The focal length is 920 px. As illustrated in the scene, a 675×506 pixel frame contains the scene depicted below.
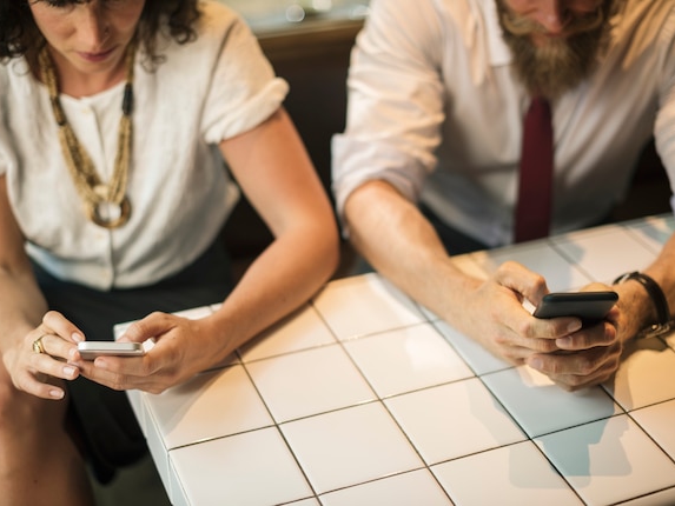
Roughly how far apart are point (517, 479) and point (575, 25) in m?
0.90

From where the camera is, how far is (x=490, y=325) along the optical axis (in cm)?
138

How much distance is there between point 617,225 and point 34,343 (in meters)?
1.07

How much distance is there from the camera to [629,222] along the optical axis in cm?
178

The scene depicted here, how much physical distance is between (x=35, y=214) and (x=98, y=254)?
0.14 meters

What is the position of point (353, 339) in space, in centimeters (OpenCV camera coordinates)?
(3, 14, 145)

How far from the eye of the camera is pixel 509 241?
6.94 ft

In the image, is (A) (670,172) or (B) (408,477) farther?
(A) (670,172)

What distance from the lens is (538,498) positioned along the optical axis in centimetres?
117

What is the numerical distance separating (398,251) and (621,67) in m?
0.62

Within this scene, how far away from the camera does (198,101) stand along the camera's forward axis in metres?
1.66

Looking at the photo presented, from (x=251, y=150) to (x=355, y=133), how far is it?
0.83 ft

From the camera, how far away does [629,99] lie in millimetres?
1872

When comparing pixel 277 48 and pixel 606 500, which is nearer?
pixel 606 500

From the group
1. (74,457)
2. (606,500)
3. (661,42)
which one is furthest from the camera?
(661,42)

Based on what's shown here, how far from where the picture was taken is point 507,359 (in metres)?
1.39

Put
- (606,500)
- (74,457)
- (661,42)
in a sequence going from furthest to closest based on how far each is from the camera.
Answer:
(661,42) → (74,457) → (606,500)

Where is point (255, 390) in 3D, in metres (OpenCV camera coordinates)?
(-0.12, 0.20, 1.35)

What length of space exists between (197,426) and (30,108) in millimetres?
684

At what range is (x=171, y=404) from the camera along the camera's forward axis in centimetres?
132

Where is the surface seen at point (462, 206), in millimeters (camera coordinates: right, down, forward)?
(288, -107, 2135)

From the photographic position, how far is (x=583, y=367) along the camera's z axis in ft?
4.24

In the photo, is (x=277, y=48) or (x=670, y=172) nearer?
(x=670, y=172)
